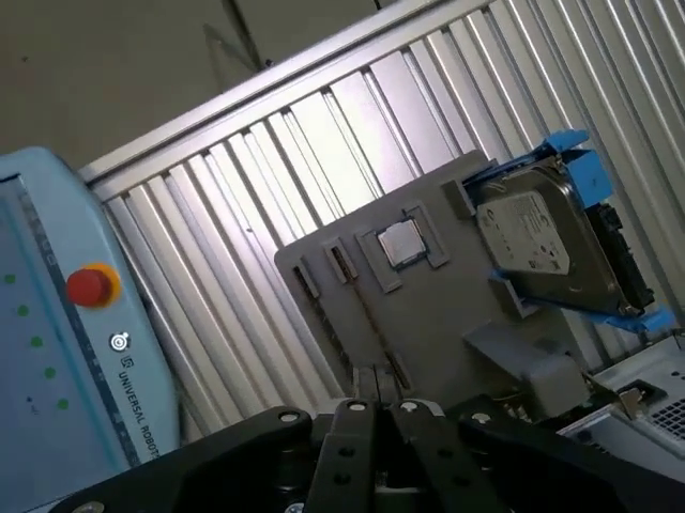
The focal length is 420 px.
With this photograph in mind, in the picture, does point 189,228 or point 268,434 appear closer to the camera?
point 268,434

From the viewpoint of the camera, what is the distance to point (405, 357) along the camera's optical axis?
37.5cm

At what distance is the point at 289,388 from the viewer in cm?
38.2

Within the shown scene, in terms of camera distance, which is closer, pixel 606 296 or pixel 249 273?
pixel 606 296

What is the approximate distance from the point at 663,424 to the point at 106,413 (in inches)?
17.14

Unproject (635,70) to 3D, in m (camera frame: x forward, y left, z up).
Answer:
(0.374, -0.261, 0.172)

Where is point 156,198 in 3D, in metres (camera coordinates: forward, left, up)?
(0.371, 0.164, 0.056)

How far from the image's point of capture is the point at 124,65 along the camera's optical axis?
1122mm

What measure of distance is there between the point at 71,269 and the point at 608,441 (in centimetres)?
43.1

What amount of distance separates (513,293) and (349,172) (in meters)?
0.17

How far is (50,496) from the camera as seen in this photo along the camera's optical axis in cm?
35.0

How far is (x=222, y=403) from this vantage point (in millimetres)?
381

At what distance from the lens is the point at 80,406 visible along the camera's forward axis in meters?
0.35

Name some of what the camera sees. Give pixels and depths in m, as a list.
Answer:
- hard drive [539,241]: 0.277 m
- square chip [402,245]: 0.359 m
- grey tray [427,321]: 0.374 m

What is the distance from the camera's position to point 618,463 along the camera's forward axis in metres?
0.09

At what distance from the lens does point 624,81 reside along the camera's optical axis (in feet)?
1.23

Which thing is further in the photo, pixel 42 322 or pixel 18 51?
pixel 18 51

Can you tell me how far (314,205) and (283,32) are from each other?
36.92 inches
